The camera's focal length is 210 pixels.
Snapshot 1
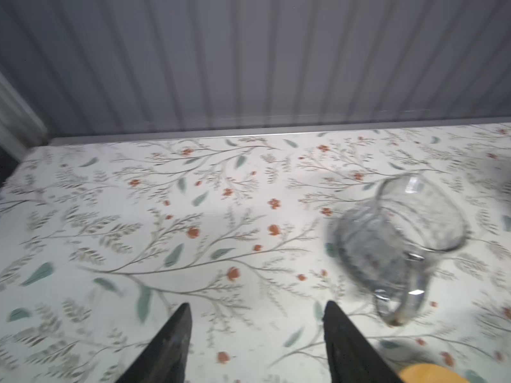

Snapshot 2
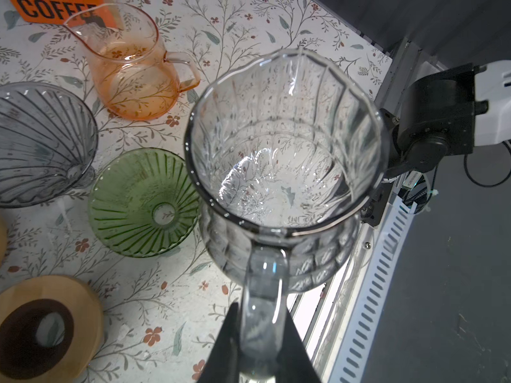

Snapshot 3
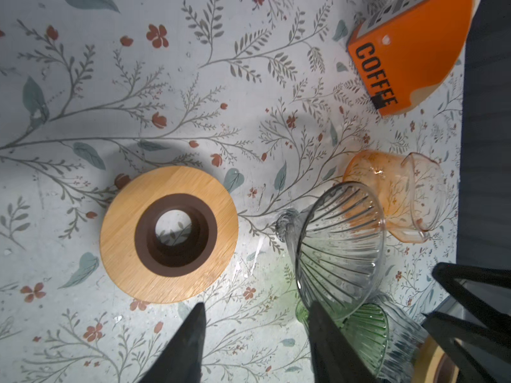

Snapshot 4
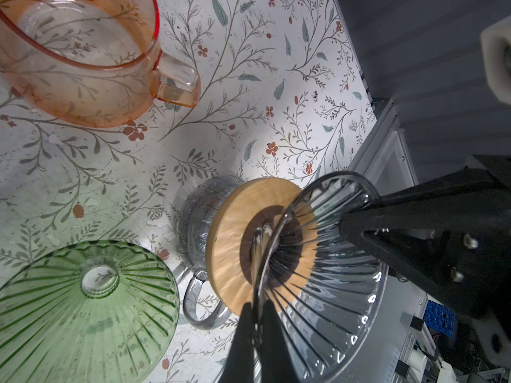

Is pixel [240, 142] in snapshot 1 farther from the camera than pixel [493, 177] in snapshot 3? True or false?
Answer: False.
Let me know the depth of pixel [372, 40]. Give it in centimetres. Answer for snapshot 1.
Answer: 34.4 cm.
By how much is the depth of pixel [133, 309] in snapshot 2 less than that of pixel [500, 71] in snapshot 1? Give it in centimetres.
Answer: 16.3 cm.
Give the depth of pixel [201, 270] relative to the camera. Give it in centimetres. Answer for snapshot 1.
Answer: 25.5 cm.
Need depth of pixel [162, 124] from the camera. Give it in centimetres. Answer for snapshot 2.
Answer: 30.1 cm.
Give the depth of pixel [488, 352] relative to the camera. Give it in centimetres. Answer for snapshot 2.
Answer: 31.2 cm.
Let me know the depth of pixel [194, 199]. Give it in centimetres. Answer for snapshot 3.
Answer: 16.8 cm.
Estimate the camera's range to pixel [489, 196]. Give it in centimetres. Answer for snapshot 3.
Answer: 51.0 cm.
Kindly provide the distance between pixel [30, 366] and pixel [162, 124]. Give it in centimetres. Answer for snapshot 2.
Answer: 26.8 cm.
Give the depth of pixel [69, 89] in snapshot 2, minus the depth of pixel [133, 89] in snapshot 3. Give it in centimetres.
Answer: 12.2 cm.
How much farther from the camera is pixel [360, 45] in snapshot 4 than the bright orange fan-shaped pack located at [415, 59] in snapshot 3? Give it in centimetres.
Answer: 20.8 cm.
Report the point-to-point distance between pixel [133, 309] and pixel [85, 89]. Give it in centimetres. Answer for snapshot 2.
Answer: 27.3 cm.
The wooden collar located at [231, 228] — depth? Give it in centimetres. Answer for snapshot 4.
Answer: 14.2 cm.
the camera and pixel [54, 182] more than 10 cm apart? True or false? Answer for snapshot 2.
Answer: True.
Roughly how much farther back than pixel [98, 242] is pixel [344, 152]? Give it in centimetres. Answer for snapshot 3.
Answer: 12.8 cm.
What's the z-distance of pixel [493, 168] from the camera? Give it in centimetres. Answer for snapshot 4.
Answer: 12.2 cm.
